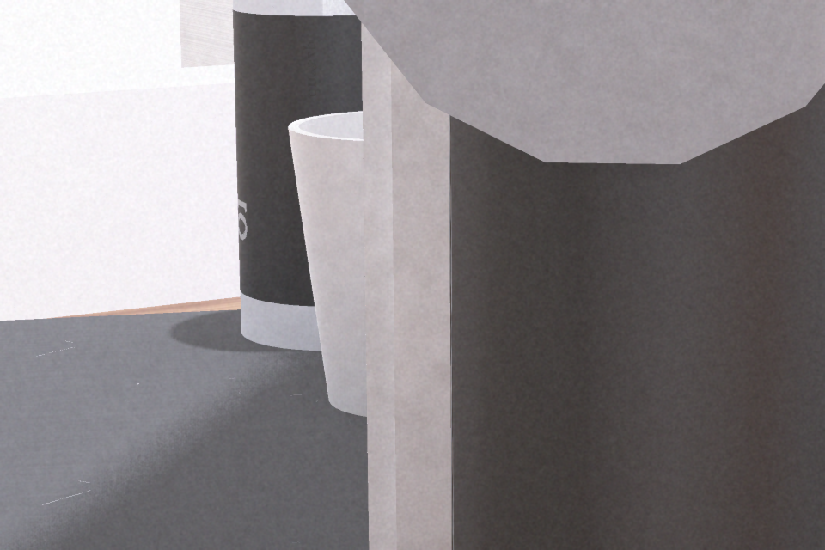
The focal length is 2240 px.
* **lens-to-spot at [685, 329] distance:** 305 millimeters
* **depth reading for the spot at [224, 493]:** 585 millimeters
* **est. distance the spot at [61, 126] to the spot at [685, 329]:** 2419 millimeters
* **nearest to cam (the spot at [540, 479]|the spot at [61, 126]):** the spot at [540, 479]
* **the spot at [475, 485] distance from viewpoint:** 326 millimeters
